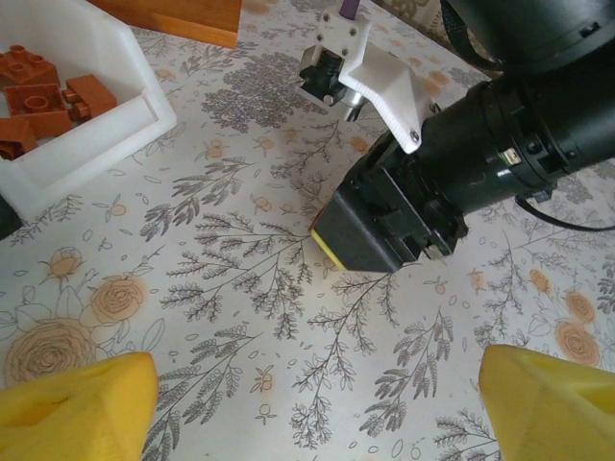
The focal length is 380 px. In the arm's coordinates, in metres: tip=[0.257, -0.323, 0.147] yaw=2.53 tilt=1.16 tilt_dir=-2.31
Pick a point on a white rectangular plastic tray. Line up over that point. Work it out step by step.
White rectangular plastic tray: pixel (78, 37)
Spot straight below the gripper: (249, 452)
Offset right in the image ≈ -0.148 m
Offset up in the image ≈ 0.227 m
Image right, in the arm's axes = (cos(yaw), sin(yaw)) = (cos(2.53), sin(2.53)) = (-0.819, 0.574)
Image up, in the arm's axes = (-sin(yaw), cos(yaw)) = (-0.574, -0.819)
Move = offset right × image right + offset up × image up = -0.148 × (-0.819, 0.574) + 0.227 × (-0.574, -0.819) = (-0.009, -0.271) m
New position = tip + move = (0.257, -0.323) + (-0.009, -0.271) = (0.248, -0.594) m
Length of the move = √((-0.009)² + (-0.271)²) = 0.271 m
Already lined up (within 0.02 m)? 0.271 ≥ 0.02, so no
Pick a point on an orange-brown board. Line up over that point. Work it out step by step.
Orange-brown board: pixel (209, 21)
Spot straight below the gripper: (249, 452)
Offset right in the image ≈ -0.085 m
Offset up in the image ≈ 0.379 m
Image right, in the arm's axes = (cos(yaw), sin(yaw)) = (cos(2.53), sin(2.53)) = (-0.819, 0.574)
Image up, in the arm's axes = (-sin(yaw), cos(yaw)) = (-0.574, -0.819)
Move = offset right × image right + offset up × image up = -0.085 × (-0.819, 0.574) + 0.379 × (-0.574, -0.819) = (-0.148, -0.359) m
New position = tip + move = (0.257, -0.323) + (-0.148, -0.359) = (0.109, -0.682) m
Length of the move = √((-0.148)² + (-0.359)²) = 0.388 m
Already lined up (within 0.02 m)? 0.388 ≥ 0.02, so no
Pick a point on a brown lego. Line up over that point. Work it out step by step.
Brown lego: pixel (35, 103)
Spot straight below the gripper: (249, 452)
Offset right in the image ≈ -0.172 m
Offset up in the image ≈ 0.197 m
Image right, in the arm's axes = (cos(yaw), sin(yaw)) = (cos(2.53), sin(2.53)) = (-0.819, 0.574)
Image up, in the arm's axes = (-sin(yaw), cos(yaw)) = (-0.574, -0.819)
Move = offset right × image right + offset up × image up = -0.172 × (-0.819, 0.574) + 0.197 × (-0.574, -0.819) = (0.028, -0.260) m
New position = tip + move = (0.257, -0.323) + (0.028, -0.260) = (0.285, -0.583) m
Length of the move = √(0.028² + (-0.260)²) = 0.262 m
Already lined up (within 0.02 m)? 0.262 ≥ 0.02, so no
